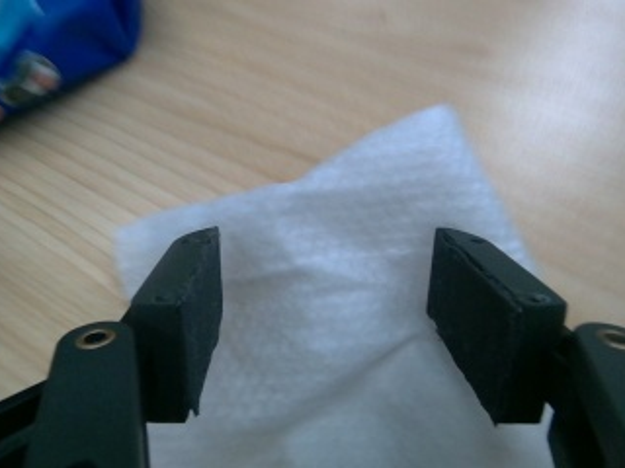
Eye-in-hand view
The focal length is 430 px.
Q1. What's the distance to the white tissue located at column 348, row 293 from the camera position?
A1. 10.6 centimetres

